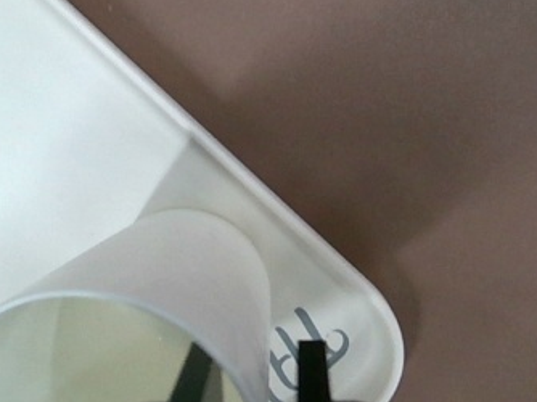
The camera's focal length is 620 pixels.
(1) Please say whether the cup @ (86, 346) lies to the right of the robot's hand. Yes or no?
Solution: No.
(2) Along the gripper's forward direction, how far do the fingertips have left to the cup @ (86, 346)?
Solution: 1.1 in.
